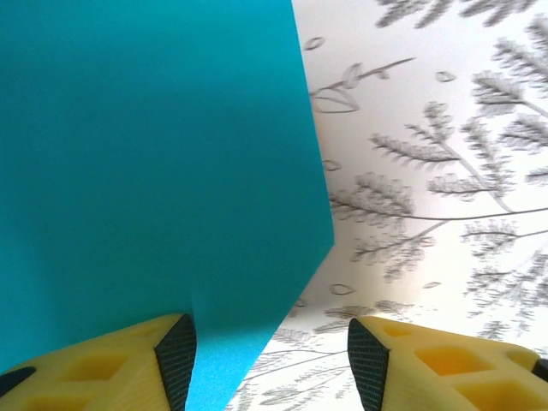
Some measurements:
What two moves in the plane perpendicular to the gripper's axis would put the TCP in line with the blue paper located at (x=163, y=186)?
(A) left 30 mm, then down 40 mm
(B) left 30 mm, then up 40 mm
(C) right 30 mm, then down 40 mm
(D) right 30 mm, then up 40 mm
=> B
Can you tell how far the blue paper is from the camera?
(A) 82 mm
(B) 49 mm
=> A
